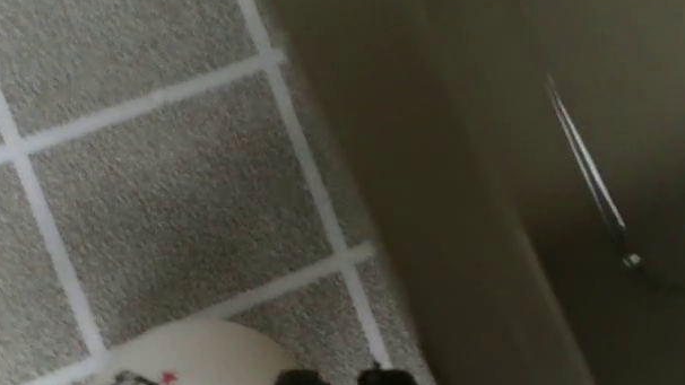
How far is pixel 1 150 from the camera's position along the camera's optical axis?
17.4 cm

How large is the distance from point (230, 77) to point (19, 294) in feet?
0.17

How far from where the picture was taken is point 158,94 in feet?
0.59

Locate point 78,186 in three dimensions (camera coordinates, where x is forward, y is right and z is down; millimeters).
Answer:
(177, -46, -1)

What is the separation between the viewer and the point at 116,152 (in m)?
0.18

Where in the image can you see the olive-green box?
(388, 112)

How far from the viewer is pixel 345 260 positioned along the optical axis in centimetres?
19.0

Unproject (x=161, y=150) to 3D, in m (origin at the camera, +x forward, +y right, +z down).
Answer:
(0.181, -0.032, -0.007)

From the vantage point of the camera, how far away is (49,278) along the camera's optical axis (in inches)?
6.92

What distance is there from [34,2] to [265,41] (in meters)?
0.04

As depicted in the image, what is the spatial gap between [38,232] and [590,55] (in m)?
0.10

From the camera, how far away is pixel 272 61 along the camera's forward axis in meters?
0.19

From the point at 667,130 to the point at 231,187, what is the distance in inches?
3.23

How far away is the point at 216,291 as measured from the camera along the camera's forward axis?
18.3cm

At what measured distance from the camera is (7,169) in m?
0.17
